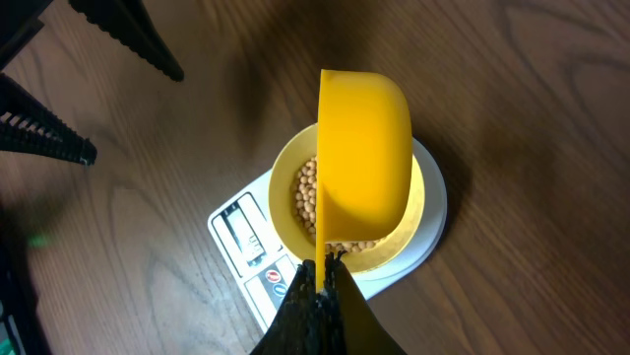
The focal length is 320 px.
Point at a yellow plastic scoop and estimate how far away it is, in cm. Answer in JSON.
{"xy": [364, 122], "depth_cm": 9.4}
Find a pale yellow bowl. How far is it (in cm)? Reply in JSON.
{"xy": [366, 260], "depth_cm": 24.0}
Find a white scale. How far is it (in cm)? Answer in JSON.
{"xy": [261, 261], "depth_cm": 30.9}
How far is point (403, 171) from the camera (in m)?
0.09
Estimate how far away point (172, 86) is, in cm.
39.0
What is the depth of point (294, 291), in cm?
7.8
